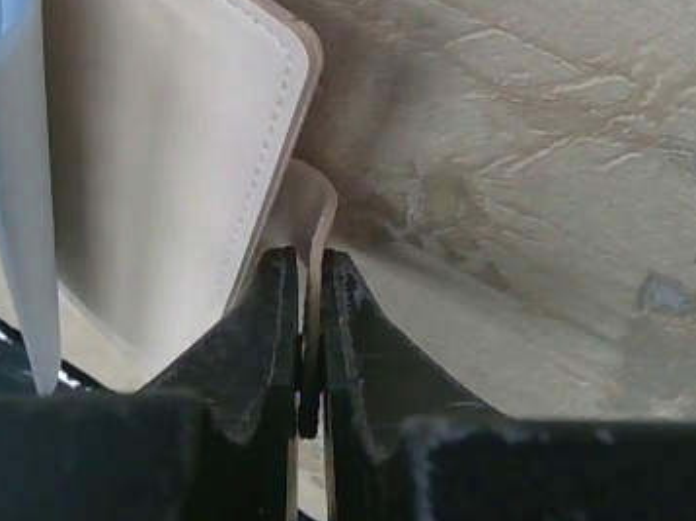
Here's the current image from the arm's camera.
**Question:** Measure the gap from the fingertips to the beige-tan bifold card holder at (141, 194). In centimeters, please.
**Answer:** 3.7 cm

